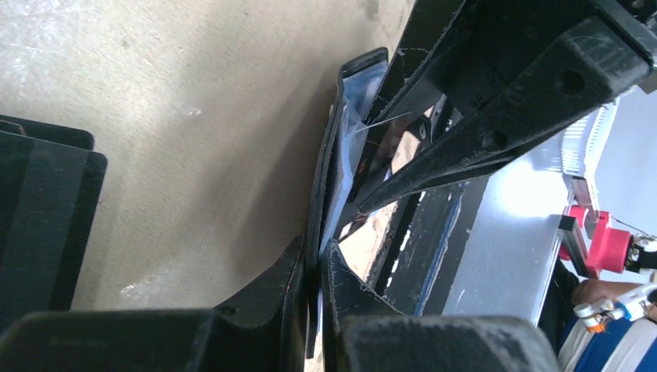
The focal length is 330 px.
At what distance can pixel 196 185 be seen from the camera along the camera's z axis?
6.01 inches

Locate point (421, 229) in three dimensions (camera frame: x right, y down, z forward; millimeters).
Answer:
(77, 35, 294)

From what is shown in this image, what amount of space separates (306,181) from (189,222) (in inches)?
2.79

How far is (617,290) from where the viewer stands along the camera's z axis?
0.851 meters

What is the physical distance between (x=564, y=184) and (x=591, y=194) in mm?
148

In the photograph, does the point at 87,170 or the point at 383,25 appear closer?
the point at 87,170

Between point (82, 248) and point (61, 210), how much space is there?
0.045 ft

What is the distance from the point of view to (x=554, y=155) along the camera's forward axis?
56.3 centimetres

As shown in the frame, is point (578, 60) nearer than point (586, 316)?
Yes

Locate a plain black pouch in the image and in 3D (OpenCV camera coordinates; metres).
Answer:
(42, 218), at (-0.086, 0.009, 0.097)

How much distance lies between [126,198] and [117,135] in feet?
0.083

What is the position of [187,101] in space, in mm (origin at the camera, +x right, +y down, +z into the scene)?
(-64, -38, 144)

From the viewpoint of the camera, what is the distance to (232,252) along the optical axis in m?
0.171

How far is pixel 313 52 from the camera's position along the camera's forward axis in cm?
18.7

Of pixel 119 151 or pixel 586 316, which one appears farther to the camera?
pixel 586 316

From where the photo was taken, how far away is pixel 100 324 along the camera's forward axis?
0.107 ft

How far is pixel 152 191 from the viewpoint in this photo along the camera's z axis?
0.459 ft

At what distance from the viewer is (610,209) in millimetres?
2036
